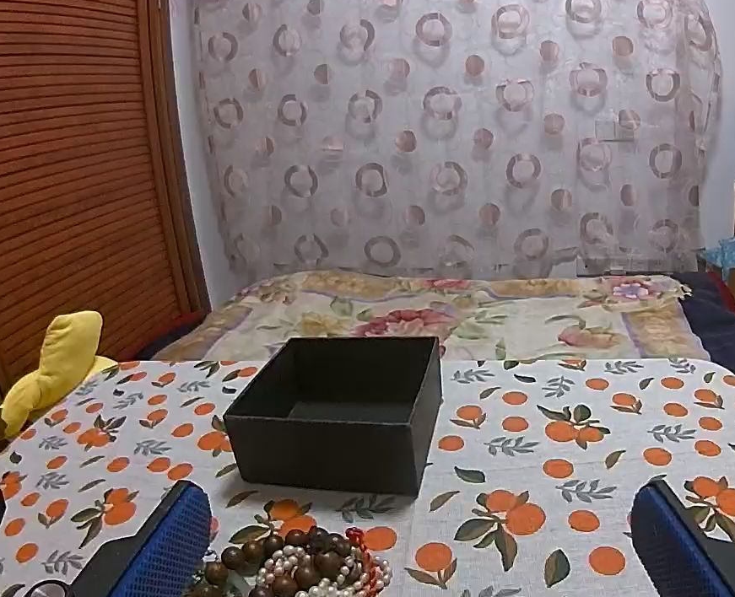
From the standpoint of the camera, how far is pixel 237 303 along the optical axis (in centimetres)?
148.8

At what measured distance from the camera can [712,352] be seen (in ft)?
3.105

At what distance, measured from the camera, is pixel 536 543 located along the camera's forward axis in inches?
10.15

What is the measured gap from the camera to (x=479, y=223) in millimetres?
2181

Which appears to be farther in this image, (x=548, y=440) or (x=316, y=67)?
(x=316, y=67)

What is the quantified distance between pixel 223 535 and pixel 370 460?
4.27 inches

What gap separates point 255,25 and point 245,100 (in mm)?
359

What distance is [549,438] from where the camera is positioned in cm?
35.1

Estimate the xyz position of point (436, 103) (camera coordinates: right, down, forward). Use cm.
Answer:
(27.4, -82.3, 206.2)

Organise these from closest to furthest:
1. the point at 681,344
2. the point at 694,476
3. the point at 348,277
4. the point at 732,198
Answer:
1. the point at 694,476
2. the point at 681,344
3. the point at 348,277
4. the point at 732,198

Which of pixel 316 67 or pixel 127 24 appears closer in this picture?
pixel 127 24

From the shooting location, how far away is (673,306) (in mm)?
1189

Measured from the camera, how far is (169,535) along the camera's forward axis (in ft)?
0.292

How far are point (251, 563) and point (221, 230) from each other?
2.347 meters

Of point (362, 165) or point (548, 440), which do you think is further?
point (362, 165)

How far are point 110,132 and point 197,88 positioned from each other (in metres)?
1.244

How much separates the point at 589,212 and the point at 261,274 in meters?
1.534

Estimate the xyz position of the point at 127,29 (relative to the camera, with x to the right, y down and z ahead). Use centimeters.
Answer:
(-66.7, -74.2, 117.6)

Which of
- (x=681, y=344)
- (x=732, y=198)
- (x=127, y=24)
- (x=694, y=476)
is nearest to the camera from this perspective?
(x=694, y=476)

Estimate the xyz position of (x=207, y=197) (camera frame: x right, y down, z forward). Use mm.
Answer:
(-779, -493, 2411)

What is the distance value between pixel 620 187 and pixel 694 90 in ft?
1.827

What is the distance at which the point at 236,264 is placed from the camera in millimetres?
2504

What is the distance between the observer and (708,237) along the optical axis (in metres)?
1.936
